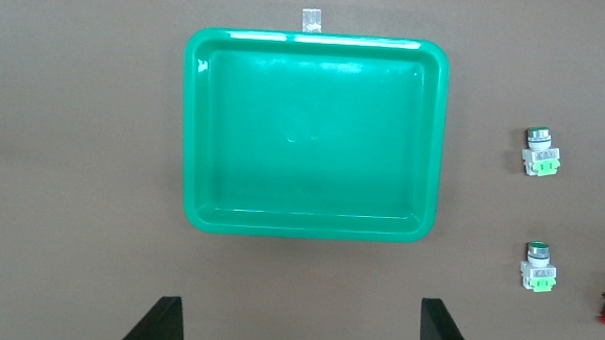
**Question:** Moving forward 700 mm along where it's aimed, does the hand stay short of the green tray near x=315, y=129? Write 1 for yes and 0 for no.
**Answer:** 0

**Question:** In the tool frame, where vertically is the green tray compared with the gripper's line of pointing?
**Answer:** 62 mm up

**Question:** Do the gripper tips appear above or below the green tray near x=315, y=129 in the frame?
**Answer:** below

